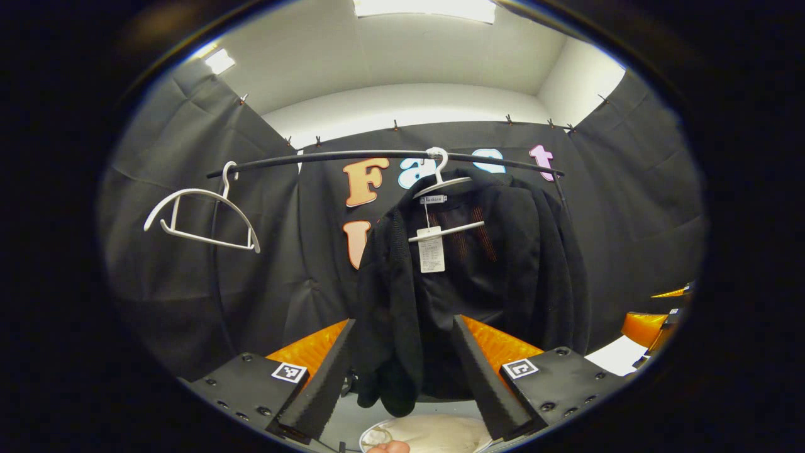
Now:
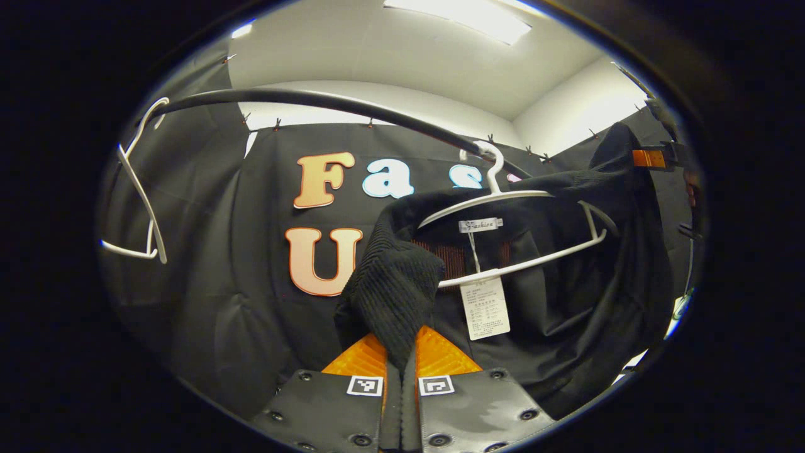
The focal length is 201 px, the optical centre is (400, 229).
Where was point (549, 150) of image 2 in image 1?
[572, 119]
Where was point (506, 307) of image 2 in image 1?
[449, 257]
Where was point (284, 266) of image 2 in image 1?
[344, 253]
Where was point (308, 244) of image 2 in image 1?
[361, 233]
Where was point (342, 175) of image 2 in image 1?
[380, 175]
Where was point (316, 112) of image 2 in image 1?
[347, 123]
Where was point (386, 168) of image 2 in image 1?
[415, 164]
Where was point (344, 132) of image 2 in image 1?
[376, 138]
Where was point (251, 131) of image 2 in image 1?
[297, 150]
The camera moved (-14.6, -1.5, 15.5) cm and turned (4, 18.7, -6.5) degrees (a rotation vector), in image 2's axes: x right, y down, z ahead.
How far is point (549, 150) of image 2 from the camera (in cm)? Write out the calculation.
In image 1: (572, 119)
Lens distortion: too large to triangulate
Depth ≈ 133.3 cm
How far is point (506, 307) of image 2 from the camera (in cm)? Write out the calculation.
In image 1: (449, 257)
Lens distortion: too large to triangulate
Depth ≈ 17.7 cm
